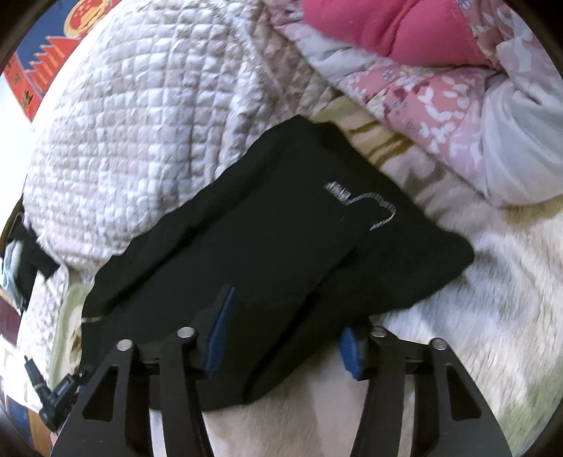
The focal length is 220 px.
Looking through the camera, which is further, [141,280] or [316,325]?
[141,280]

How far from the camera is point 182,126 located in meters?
0.316

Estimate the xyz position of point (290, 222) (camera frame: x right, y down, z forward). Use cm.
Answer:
(0.8, -1.0, 16.3)

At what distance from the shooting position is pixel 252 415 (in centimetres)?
10.3

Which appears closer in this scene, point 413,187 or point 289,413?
point 289,413

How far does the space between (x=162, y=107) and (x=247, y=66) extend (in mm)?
163

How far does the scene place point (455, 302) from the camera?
8.0cm

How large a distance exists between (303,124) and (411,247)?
8.12 inches

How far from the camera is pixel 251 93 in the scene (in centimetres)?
30.6

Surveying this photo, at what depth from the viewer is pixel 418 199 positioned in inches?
5.24

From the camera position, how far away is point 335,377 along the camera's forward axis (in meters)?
0.095

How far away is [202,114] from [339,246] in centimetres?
34.4

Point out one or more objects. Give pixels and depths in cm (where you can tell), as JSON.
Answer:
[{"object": "fluffy cream blanket", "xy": [493, 299]}, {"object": "folded black fabric pants", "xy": [274, 253], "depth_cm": 15.2}]

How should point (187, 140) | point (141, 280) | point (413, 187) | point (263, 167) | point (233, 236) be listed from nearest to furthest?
point (413, 187), point (233, 236), point (263, 167), point (141, 280), point (187, 140)

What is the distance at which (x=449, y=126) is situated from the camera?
0.114 m

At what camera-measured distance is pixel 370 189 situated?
14.7 centimetres

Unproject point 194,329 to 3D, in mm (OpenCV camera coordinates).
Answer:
(-34, 38, 76)

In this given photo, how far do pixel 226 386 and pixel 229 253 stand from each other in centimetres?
11.0
